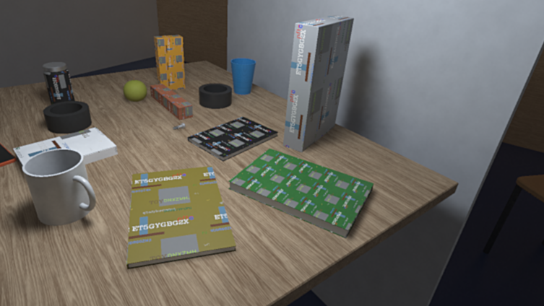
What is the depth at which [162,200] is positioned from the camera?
0.62 m

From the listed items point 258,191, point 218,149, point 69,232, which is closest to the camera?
point 69,232

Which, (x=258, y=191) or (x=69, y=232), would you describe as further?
(x=258, y=191)

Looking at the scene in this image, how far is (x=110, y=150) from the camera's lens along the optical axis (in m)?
0.76

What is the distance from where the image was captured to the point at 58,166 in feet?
1.97

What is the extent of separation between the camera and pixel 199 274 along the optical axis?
0.50m

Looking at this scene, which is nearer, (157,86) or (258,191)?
(258,191)

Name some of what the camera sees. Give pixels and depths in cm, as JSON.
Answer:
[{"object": "box", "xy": [316, 79], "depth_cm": 77.1}, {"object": "book", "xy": [176, 217], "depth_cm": 58.9}, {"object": "mug", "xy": [59, 189], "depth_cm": 53.3}]

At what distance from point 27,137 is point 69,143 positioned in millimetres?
153

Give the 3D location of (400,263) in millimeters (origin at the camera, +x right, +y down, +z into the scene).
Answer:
(410, 355, 1127)

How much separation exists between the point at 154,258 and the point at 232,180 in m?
0.23

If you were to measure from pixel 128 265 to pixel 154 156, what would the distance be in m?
0.32

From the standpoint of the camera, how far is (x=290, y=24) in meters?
1.22

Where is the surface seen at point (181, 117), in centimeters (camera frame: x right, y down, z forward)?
(-25.9, -10.0, 95.8)

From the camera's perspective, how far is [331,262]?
54.8cm

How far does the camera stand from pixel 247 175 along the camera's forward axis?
70.8 centimetres

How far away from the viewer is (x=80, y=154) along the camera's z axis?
1.895 feet

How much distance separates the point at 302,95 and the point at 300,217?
293mm
